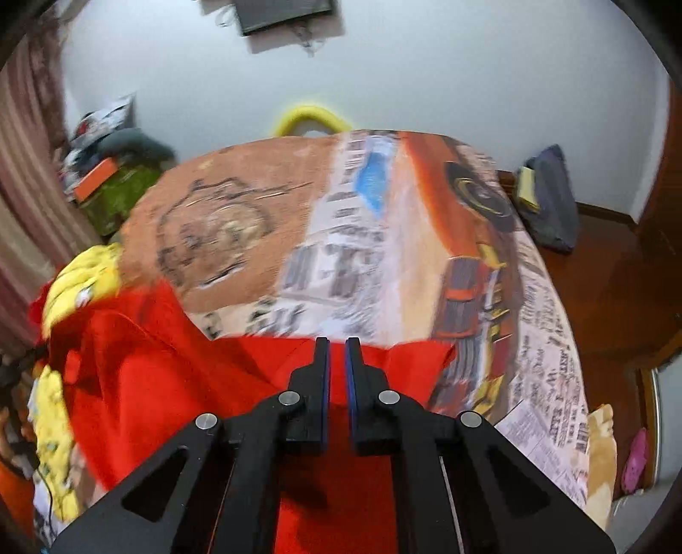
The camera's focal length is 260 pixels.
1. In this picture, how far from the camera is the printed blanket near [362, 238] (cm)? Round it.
Around 31 cm.
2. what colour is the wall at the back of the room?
pale bluish white
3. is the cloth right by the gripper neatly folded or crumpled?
it's crumpled and loosely spread out.
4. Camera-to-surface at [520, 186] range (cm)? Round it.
Around 93 cm.
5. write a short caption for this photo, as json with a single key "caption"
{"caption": "a gripper reaching over a red cloth on a bed with a printed cover"}
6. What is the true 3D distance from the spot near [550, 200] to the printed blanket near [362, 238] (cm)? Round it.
Around 108 cm.
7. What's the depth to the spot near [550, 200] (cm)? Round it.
Around 84 cm.
